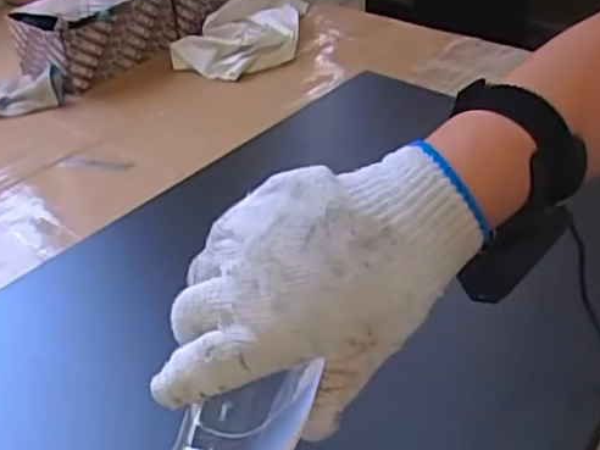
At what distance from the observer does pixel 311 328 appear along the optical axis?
29.5 cm

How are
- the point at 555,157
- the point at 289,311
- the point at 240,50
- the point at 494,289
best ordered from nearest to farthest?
the point at 289,311 → the point at 555,157 → the point at 494,289 → the point at 240,50

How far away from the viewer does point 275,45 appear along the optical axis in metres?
1.215

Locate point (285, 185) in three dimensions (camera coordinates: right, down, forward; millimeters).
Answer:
(-6, -18, 319)

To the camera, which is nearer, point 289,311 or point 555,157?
point 289,311

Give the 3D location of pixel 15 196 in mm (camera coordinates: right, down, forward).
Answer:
(-359, -38, 908)

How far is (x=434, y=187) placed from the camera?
30.1 centimetres

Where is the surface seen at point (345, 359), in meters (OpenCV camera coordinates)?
(0.020, 0.056, 0.312)

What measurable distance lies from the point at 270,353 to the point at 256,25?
106.5 cm

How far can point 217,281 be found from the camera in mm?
315

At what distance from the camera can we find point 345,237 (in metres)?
0.295

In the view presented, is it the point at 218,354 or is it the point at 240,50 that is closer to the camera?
the point at 218,354

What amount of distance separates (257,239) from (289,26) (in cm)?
105.6

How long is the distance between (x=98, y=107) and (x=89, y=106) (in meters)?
0.016

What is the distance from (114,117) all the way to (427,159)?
0.856 m

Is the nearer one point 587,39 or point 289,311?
point 289,311

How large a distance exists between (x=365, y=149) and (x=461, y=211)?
2.215 ft

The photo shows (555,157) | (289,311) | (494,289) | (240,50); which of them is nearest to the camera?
(289,311)

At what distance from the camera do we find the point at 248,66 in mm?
1194

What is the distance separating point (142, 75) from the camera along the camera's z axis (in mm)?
1253

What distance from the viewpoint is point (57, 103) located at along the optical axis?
1.116m

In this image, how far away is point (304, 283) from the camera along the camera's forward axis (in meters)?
0.295
